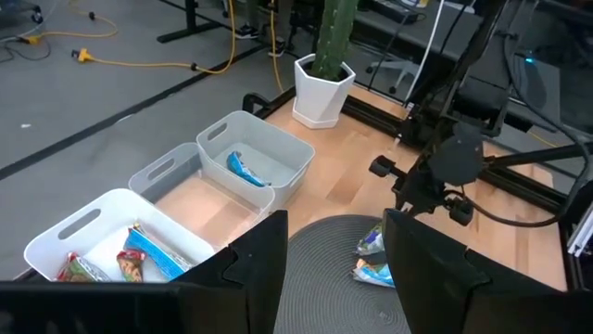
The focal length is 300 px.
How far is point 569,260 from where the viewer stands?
60.5cm

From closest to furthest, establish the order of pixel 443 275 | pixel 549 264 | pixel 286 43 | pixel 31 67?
pixel 443 275, pixel 549 264, pixel 31 67, pixel 286 43

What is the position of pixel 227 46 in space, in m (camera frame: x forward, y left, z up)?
(2.940, 0.707, 1.211)

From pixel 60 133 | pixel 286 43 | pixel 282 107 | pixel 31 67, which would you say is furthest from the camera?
pixel 286 43

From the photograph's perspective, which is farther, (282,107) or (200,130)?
(200,130)

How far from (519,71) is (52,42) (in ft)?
10.727

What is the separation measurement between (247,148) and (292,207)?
0.174 m

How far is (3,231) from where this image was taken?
131.0 cm

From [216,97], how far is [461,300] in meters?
2.429

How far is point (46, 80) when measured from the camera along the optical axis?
211.7 centimetres

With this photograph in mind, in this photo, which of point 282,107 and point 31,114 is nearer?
point 282,107

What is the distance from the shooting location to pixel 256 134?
2.091 feet

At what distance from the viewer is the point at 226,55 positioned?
2815 mm

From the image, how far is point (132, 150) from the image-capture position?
1.781 meters

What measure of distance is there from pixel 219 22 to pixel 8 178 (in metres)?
2.521

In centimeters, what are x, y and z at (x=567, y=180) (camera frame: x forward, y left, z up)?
(240.9, -218.3, -8.6)

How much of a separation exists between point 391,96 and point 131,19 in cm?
272.9

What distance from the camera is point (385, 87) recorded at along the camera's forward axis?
2934mm

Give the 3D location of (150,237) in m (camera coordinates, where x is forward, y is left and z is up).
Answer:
(0.443, 0.221, -0.100)

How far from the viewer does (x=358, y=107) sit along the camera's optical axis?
0.856 metres

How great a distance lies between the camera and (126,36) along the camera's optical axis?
2765 mm

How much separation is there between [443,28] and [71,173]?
6.222 ft

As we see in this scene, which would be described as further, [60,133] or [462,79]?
[60,133]
